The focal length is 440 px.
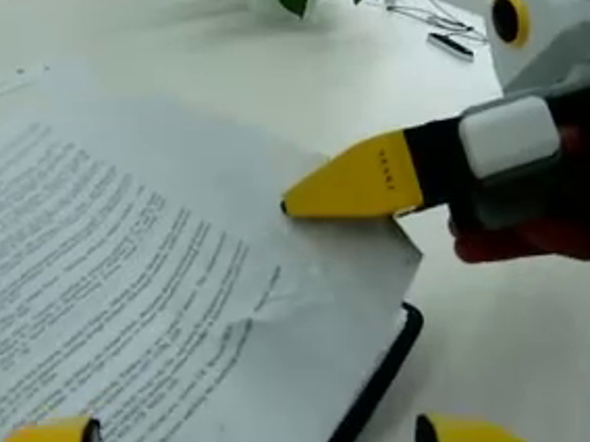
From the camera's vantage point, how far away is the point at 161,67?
0.462m

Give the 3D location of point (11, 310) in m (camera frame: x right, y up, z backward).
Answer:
(-0.136, -0.044, -0.176)

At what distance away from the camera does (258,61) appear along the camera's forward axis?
0.526m

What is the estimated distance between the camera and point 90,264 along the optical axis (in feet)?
0.683

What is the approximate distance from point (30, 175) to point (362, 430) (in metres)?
0.255

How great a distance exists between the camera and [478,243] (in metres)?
0.169

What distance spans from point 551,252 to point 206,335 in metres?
0.155

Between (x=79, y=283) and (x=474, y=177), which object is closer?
(x=474, y=177)

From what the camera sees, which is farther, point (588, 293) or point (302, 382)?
point (588, 293)

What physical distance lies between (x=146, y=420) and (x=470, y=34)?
1.220 meters

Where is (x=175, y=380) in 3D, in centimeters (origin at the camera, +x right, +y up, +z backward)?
(-4.9, -6.7, -16.9)

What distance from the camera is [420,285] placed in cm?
26.1

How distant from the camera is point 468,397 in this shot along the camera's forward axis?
20.1 cm

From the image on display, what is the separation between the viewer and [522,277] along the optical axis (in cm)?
28.5

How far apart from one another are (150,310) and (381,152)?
12.6 cm

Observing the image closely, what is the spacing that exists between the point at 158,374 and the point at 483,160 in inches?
5.89

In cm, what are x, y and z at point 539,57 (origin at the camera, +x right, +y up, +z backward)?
(10.7, 7.0, -15.9)

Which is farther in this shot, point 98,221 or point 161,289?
point 98,221

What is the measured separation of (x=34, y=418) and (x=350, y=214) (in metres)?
0.149

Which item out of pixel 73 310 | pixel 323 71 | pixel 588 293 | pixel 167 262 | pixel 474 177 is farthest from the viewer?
pixel 323 71

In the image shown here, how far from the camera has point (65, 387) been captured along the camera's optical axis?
0.509 feet

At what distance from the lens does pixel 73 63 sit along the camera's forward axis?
1.471ft

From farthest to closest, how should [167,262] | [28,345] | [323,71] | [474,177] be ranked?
1. [323,71]
2. [167,262]
3. [28,345]
4. [474,177]
